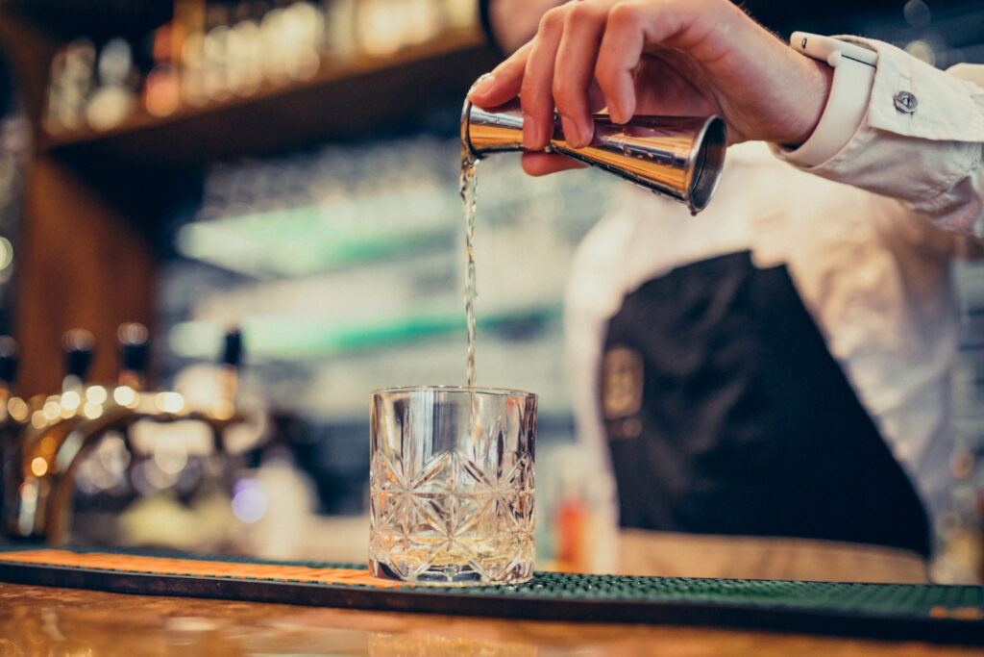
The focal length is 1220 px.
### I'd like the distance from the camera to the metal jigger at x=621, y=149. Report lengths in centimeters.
58.0 cm

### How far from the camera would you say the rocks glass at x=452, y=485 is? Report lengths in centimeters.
54.7 cm

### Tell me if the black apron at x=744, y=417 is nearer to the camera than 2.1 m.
yes

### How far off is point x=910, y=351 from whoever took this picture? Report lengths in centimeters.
85.7 cm

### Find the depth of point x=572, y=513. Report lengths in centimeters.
120.2 cm

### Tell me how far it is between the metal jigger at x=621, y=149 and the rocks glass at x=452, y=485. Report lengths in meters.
0.177 m

